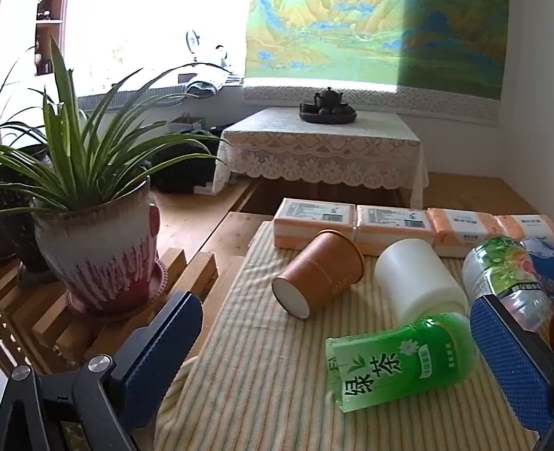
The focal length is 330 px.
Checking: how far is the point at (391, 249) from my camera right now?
34.3 centimetres

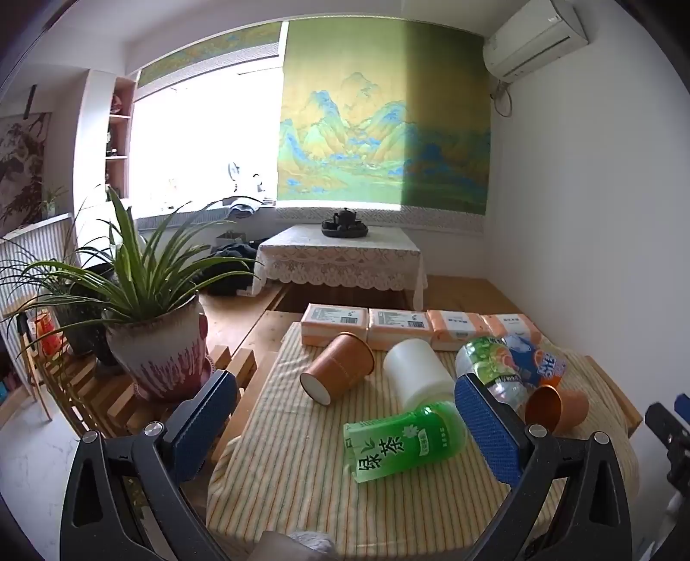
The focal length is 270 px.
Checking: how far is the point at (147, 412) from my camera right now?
29.0 centimetres

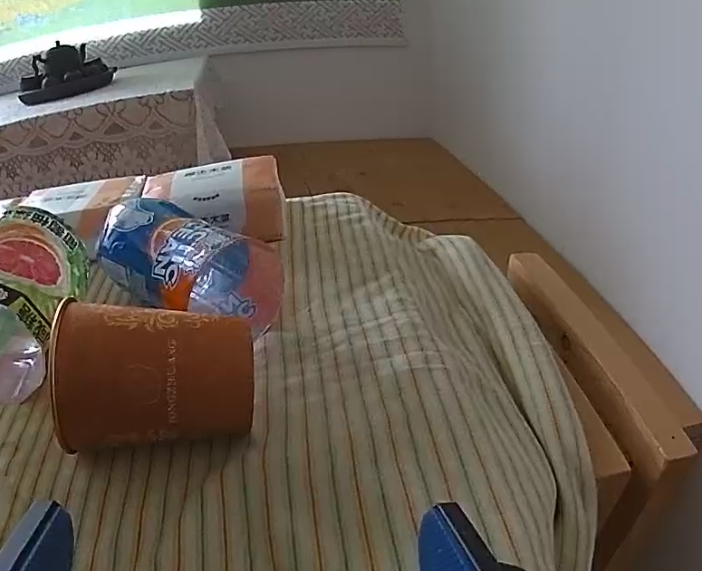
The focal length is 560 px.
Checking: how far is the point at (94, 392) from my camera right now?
20.7 centimetres

